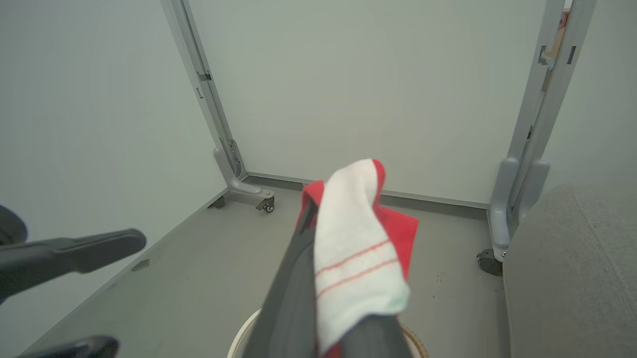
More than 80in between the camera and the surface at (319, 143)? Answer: nope
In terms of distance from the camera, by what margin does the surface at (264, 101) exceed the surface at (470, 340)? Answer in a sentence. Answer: Behind the surface at (470, 340), at a greater camera distance, sits the surface at (264, 101), by 14.8in.
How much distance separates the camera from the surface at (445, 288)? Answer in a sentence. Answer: The range from the camera to the surface at (445, 288) is 23.5in.
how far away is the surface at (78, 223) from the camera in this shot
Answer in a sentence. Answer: Measured from the camera, the surface at (78, 223) is 23.0in away.
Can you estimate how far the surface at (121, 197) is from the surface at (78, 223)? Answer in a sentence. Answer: A string stretched from the surface at (78, 223) to the surface at (121, 197) would measure 4.4in.
